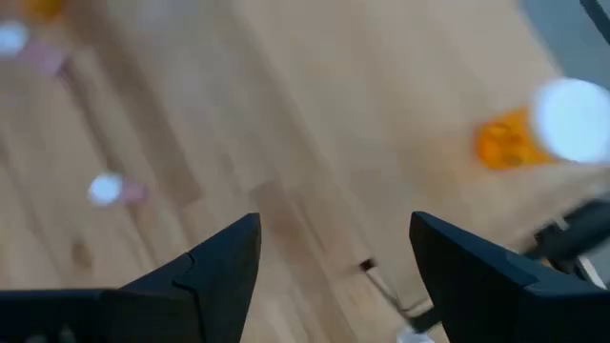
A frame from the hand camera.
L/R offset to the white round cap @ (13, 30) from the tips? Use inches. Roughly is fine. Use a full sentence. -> Compared with the fingertips, the white round cap @ (13, 30) sits off to the side by 12 inches to the left.
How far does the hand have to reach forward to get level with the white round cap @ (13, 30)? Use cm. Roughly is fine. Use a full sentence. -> The along-axis distance from the fingertips to the white round cap @ (13, 30) works out to 24 centimetres.
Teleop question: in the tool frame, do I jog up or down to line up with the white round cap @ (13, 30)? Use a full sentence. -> For pointing at the white round cap @ (13, 30), the required vertical shift in the end effector's frame is up.
